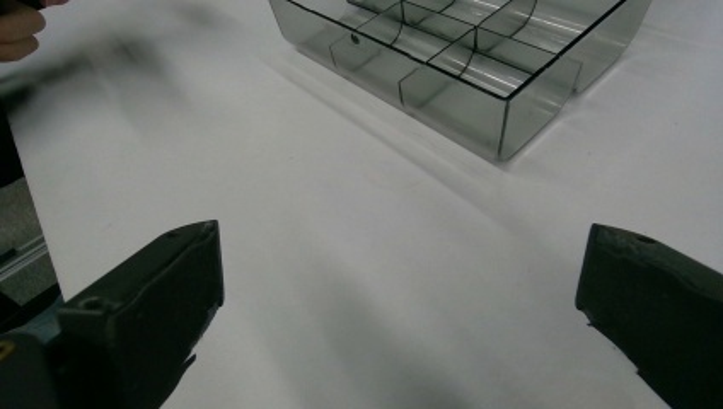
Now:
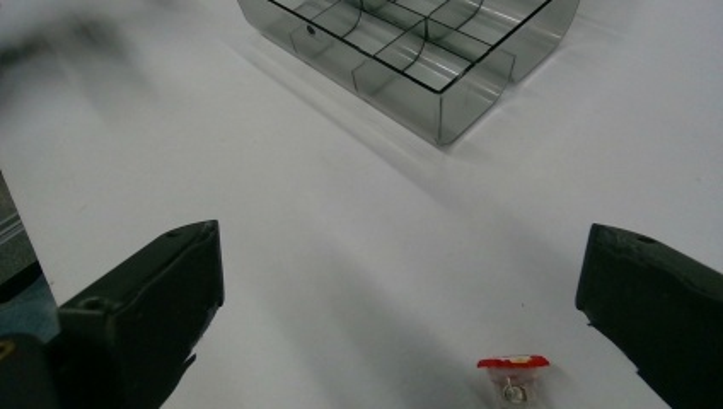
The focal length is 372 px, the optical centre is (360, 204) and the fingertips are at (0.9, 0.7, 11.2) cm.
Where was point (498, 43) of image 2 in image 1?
[566, 48]
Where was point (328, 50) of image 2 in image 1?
[371, 61]
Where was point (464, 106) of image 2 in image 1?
[528, 117]
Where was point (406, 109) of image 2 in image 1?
[460, 122]
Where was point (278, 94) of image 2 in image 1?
[315, 109]
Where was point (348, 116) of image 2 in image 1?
[391, 131]
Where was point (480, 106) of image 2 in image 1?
[541, 118]
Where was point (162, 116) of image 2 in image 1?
[196, 131]
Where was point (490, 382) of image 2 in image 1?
out of view
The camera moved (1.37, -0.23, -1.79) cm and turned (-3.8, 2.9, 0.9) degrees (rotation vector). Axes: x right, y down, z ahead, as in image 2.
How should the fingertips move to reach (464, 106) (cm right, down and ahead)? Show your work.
In image 1: (528, 117)
Lens distortion: small
Corrected for the turn = (528, 117) rotated by (3.8, -2.9, -0.9) degrees = (507, 90)
Parallax in x = 507 − 464 = 43 px
Pixels from centre = 507 − 360 = 147 px
Depth = (focal length × move right − pixels from centre × move ahead) ÷ parallax = (372 × 1.37 − 147 × (-1.79)) ÷ 43 = (509.64 − (-263.13)) ÷ 43 = 772.77 ÷ 43 = 18.0 cm
Right of the camera = (x − centre x) × depth ÷ focal length = (464 − 360) × 18.0 ÷ 372 = 5.0 cm
Down from the camera = (y − centre y) × depth ÷ focal length = (106 − 204) × 18.0 ÷ 372 = -4.7 cm
Offset = (right, down, depth) − fingertips = (5.0, -4.7, 18.0) − (0.9, 0.7, 11.2) = (4.1, -5.4, 6.8) cm
Is that point where the fingertips would close? no
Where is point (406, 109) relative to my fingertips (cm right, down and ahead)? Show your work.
In image 1: (460, 122)
Lens distortion: small
Corrected for the turn = (460, 122) rotated by (3.8, -2.9, -0.9) degrees = (440, 95)
Parallax in x = 440 − 406 = 34 px
Pixels from centre = 440 − 360 = 80 px
Depth = (focal length × move right − pixels from centre × move ahead) ÷ parallax = (372 × 1.37 − 80 × (-1.79)) ÷ 34 = (509.64 − (-143.2)) ÷ 34 = 652.84 ÷ 34 = 19.2 cm
Right of the camera = (x − centre x) × depth ÷ focal length = (406 − 360) × 19.2 ÷ 372 = 2.4 cm
Down from the camera = (y − centre y) × depth ÷ focal length = (109 − 204) × 19.2 ÷ 372 = -4.9 cm
Offset = (right, down, depth) − fingertips = (2.4, -4.9, 19.2) − (0.9, 0.7, 11.2) = (1.5, -5.6, 8.0) cm
Is that point where the fingertips would close? no
